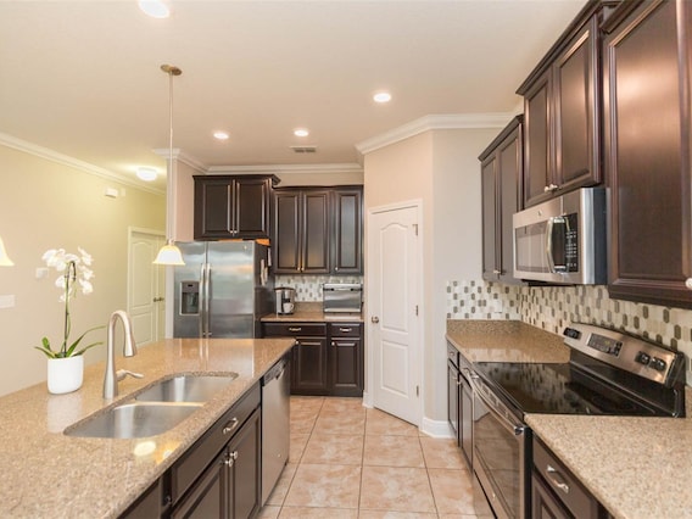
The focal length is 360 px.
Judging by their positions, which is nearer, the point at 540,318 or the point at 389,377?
the point at 540,318

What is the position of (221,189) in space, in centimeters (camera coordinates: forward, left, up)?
(446, 153, 86)

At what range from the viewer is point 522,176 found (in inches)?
85.0

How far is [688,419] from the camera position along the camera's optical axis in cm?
130

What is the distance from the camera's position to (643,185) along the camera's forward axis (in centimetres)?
116

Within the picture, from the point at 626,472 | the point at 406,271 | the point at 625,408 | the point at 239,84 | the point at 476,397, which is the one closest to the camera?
the point at 626,472

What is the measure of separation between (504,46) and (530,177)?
0.82 m

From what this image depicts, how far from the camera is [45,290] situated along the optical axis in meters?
4.14

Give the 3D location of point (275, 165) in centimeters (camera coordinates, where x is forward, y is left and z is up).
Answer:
(470, 90, 122)

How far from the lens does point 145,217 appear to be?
589cm

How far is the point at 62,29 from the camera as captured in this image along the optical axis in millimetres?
2030

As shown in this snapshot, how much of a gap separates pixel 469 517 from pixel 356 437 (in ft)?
3.86

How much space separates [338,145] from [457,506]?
3315mm

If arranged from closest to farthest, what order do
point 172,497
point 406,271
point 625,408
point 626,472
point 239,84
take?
point 626,472, point 172,497, point 625,408, point 239,84, point 406,271

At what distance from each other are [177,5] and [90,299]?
425 cm

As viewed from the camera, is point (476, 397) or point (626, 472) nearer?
point (626, 472)

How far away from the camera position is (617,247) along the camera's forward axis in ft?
4.25

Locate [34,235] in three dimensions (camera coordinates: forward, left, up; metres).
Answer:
(4.03, 3.42, 0.26)

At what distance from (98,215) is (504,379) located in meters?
5.30

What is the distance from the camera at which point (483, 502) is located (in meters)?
1.99

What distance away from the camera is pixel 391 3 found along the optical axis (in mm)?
1803

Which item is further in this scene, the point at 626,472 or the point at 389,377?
the point at 389,377

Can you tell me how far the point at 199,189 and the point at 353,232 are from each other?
1.98 meters
